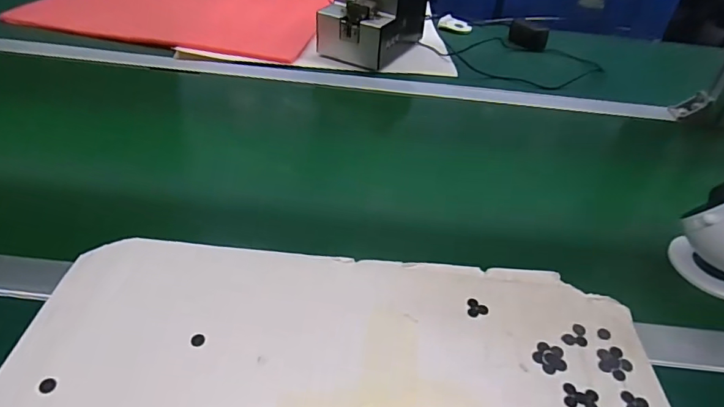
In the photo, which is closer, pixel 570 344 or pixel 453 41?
pixel 570 344

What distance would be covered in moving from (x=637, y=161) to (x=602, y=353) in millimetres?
784

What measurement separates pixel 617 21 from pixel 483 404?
1.10 meters

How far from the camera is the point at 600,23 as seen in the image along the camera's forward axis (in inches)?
44.82

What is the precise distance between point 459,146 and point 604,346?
2.798 feet

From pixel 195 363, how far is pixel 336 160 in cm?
96.9

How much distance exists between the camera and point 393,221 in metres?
1.31

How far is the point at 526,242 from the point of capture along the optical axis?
4.003ft

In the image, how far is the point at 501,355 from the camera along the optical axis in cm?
39.4

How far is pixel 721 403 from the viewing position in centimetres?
50.3

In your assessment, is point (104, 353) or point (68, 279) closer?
point (104, 353)

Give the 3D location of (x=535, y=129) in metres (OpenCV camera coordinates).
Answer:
(0.417, -0.178, 1.124)

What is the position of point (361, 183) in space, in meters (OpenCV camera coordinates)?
(-0.001, -0.056, 1.314)

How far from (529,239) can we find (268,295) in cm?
94.0

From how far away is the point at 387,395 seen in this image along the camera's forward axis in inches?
14.09

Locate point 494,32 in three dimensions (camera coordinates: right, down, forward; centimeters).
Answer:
(29.2, -37.6, 101.5)

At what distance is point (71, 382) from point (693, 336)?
2.178ft

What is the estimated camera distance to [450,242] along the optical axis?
1.27 meters

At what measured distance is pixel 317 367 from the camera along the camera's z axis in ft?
1.23

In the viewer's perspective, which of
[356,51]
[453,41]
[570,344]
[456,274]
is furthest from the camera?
[453,41]

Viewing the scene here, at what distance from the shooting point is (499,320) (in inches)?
16.46

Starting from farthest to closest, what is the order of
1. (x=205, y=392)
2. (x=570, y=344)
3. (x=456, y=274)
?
(x=456, y=274), (x=570, y=344), (x=205, y=392)
